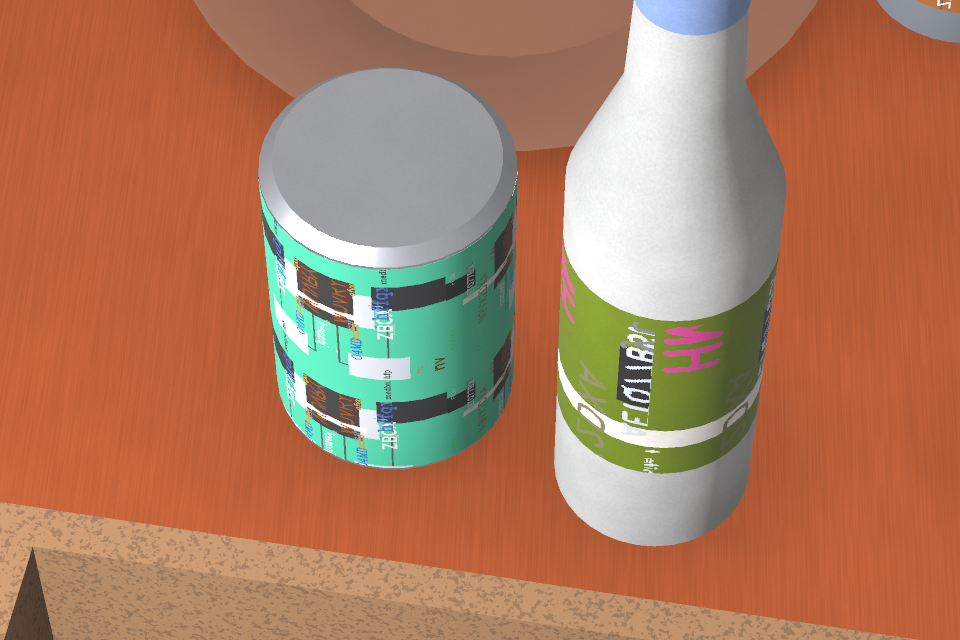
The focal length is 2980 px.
### Find the depth of the can @ 391,264. Use cm. Roughly is fine. Write numbers in words.
eighty-three centimetres

### What's nearer the camera in this picture, the point at 446,45 or the point at 357,76?
the point at 357,76

### Guess how far the point at 258,544 is from the lens. Use cm. Roughly is fine. Write numbers in words.
seventy-six centimetres

### i need the depth for the point at 589,40
Use cm. Roughly is fine. Write numbers in words.
one hundred one centimetres

### Could you check if the point at 258,197 is closer to the camera than 200 centimetres? Answer yes or no.
yes

### What's the range from the camera to the point at 934,477, in cm? Roughly is fine. Write numbers in words.
ninety-one centimetres

